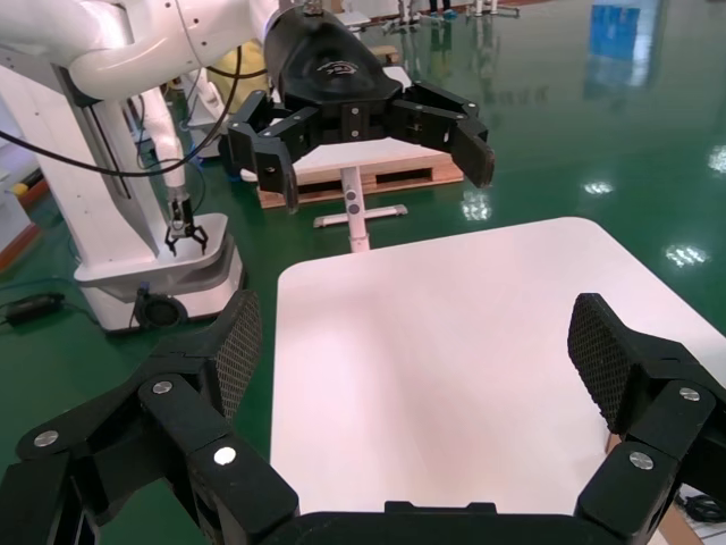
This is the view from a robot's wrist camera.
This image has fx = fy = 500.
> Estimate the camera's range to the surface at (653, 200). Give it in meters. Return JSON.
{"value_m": 2.11}
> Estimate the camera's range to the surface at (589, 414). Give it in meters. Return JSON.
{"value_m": 0.55}
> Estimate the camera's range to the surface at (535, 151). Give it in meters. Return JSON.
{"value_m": 2.66}
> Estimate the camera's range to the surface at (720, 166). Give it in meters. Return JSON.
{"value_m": 2.30}
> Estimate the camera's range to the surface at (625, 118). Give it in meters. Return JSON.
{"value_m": 2.90}
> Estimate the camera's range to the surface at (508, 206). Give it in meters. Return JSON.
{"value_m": 2.25}
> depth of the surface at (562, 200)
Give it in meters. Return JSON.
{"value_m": 2.22}
